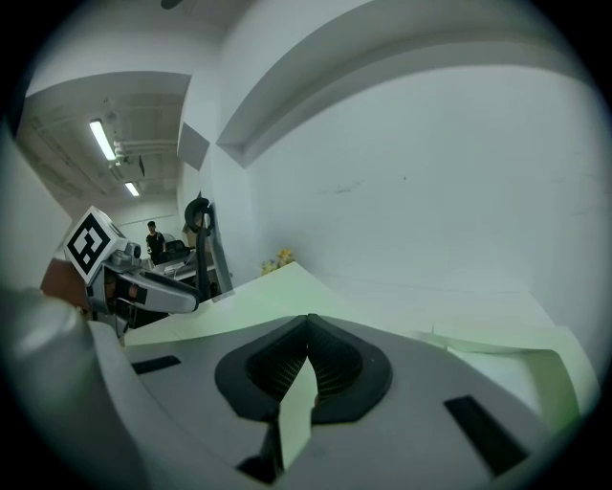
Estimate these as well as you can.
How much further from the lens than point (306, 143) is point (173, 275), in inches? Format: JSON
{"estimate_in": 17.8}
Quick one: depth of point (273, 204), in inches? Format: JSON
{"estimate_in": 24.9}
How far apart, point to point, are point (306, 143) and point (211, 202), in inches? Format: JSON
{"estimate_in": 22.8}
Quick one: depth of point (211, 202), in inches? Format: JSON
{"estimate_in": 26.8}
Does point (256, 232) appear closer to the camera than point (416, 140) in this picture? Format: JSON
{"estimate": false}
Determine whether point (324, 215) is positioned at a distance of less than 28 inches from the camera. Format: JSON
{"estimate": true}
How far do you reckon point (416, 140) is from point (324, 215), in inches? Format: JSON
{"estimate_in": 13.2}
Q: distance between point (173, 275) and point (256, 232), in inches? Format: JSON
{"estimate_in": 33.5}
